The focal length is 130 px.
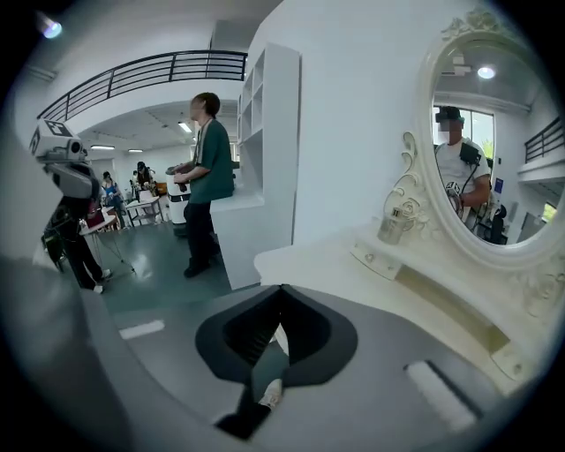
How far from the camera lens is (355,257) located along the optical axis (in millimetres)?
455

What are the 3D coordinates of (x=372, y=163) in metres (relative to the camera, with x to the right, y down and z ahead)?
(0.384, -0.258, 0.476)

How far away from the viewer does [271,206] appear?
1026 millimetres

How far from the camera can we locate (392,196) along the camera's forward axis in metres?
0.397

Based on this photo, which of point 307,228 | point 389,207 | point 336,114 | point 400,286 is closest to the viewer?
point 400,286

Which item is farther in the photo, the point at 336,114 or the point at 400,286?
the point at 336,114

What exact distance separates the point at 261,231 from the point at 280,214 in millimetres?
205

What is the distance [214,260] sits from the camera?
1.560 meters

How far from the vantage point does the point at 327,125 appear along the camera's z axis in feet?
2.115

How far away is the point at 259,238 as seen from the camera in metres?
1.093

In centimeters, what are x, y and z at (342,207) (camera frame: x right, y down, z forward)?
(32.8, -9.5, 69.7)

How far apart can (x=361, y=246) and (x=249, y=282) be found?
1131 mm

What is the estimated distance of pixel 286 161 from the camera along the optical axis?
937 mm

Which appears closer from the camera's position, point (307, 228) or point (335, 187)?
point (335, 187)

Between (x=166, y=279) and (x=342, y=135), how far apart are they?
2.114 m

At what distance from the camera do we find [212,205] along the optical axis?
95.6cm

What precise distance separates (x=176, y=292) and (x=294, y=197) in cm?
153.1

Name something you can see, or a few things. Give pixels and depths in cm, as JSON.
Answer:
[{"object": "bottle", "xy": [395, 222], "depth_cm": 33.2}]
